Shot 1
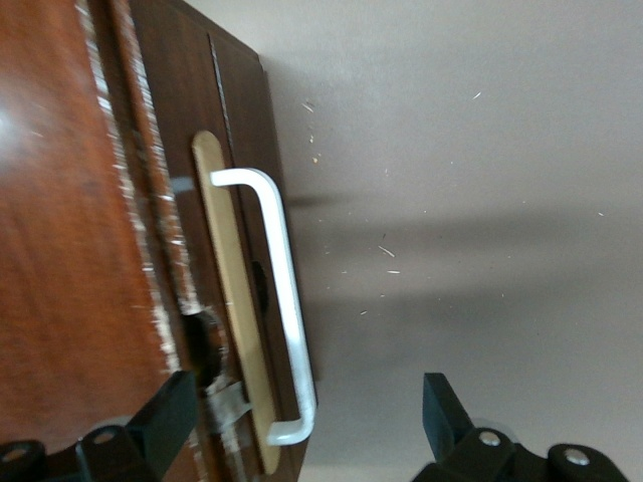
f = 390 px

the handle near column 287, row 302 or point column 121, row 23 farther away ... the handle near column 287, row 302
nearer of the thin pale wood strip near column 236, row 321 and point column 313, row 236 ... the thin pale wood strip near column 236, row 321
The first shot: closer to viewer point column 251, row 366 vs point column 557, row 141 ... point column 251, row 366
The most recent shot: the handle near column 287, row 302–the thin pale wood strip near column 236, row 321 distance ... 0.028 m
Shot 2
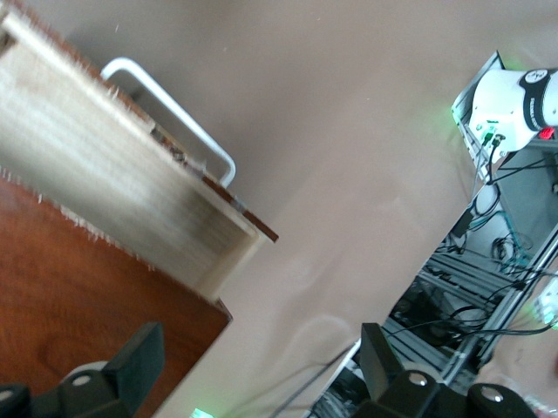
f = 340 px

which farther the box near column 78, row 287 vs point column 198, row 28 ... point column 198, row 28
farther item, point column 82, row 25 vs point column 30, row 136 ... point column 82, row 25
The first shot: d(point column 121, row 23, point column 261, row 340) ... 0.160 m
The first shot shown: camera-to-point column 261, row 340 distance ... 0.218 m
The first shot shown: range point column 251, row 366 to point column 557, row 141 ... 0.292 m
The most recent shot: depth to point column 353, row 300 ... 0.772 m
